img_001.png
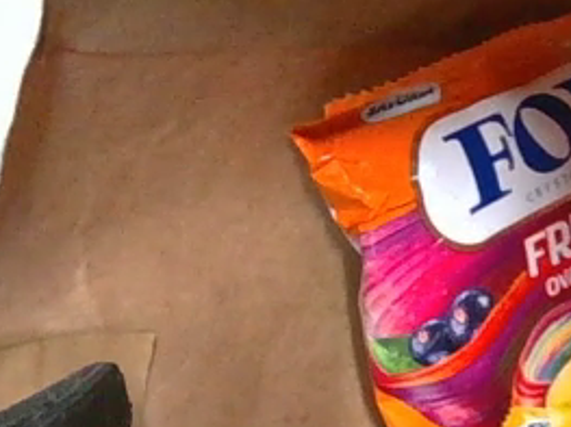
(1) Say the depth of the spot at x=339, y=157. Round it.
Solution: 20cm
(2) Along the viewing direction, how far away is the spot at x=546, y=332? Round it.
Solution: 21cm
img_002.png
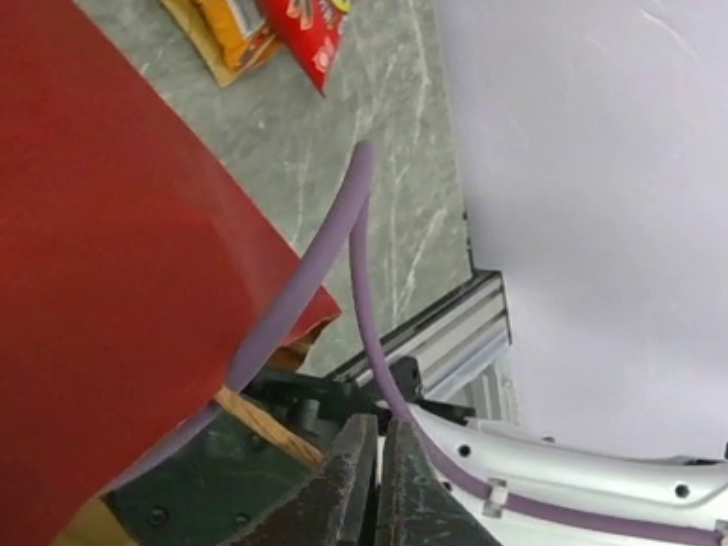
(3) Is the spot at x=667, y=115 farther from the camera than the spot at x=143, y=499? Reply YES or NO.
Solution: YES
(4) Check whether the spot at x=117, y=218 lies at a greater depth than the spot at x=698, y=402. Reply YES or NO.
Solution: NO
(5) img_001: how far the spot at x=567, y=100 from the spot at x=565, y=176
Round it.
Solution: 2cm
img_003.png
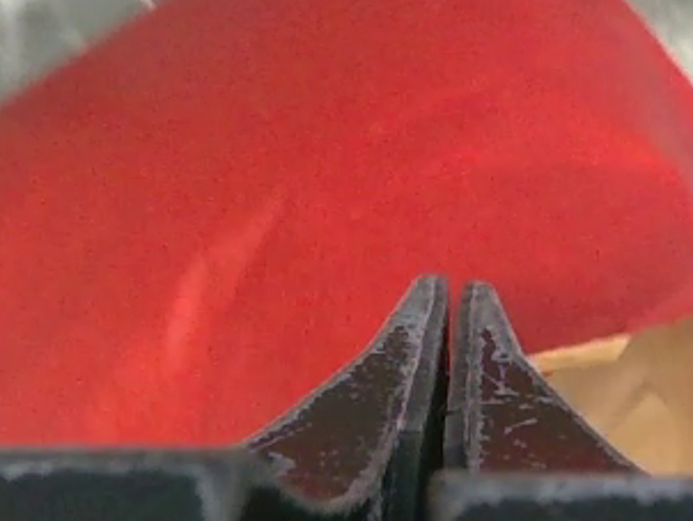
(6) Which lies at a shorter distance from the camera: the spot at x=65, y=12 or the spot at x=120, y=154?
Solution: The spot at x=120, y=154
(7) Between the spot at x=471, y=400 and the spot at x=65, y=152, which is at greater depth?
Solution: The spot at x=65, y=152
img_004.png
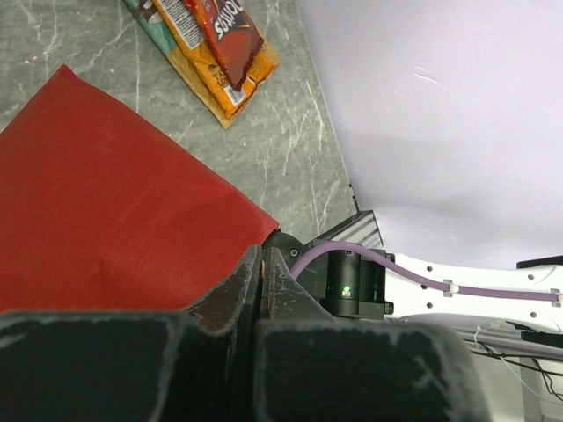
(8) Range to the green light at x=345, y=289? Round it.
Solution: 32cm
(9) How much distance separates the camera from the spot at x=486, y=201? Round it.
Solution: 65cm
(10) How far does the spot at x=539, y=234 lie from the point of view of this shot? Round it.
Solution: 62cm
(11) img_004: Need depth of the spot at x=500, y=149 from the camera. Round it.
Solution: 61cm
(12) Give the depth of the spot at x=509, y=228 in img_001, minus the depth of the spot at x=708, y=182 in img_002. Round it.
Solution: -47cm
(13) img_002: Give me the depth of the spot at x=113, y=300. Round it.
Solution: 19cm
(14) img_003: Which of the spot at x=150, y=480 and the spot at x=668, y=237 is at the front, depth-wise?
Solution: The spot at x=150, y=480
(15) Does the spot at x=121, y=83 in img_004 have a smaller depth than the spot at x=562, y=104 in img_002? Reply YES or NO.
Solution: YES
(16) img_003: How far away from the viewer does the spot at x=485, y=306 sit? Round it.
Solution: 13cm
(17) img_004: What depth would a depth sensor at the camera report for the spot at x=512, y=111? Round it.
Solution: 58cm
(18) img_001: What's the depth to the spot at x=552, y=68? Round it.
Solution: 21cm
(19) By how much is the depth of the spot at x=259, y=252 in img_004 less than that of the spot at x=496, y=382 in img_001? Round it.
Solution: 8cm
